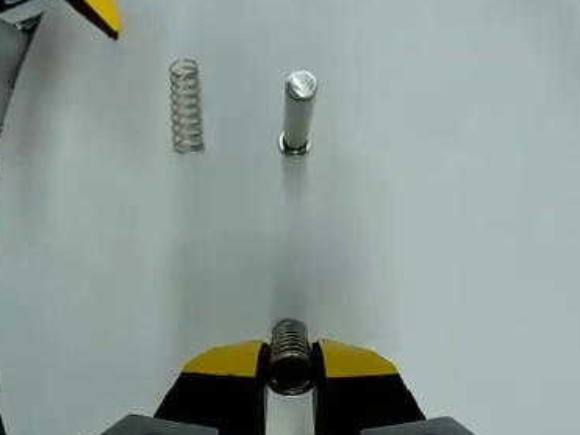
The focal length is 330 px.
Can you estimate how far the point at (50, 174) is from the point at (472, 341)?
A: 0.532 metres
B: 0.121 metres
C: 0.254 metres
D: 1.112 metres
C

What's the distance from my viewpoint to the point at (472, 341)?
A: 0.056 metres
B: 0.091 metres
C: 0.148 metres
C

The point at (432, 174) — depth?
A: 0.164 metres
B: 0.356 metres
A

From the camera, how far is the point at (458, 91)?
A: 0.175 metres
B: 0.084 metres
A

